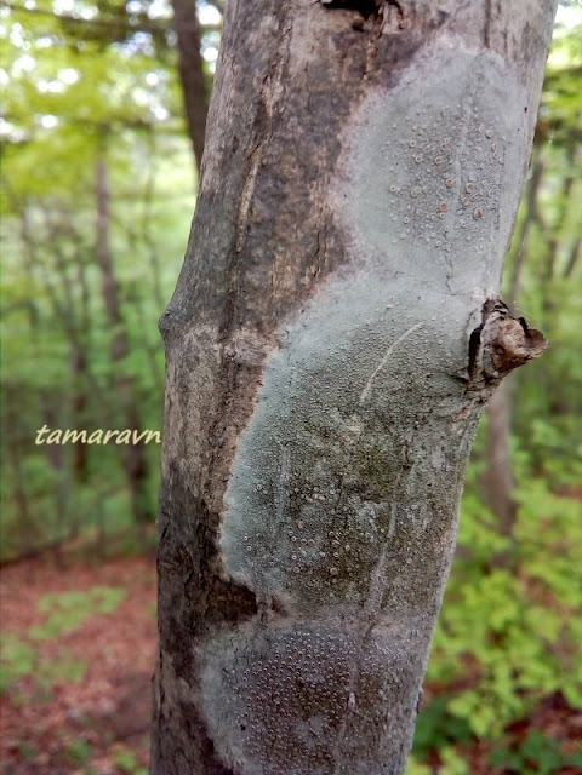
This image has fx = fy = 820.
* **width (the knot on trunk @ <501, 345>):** 20 millimetres
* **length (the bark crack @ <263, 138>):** 58 millimetres
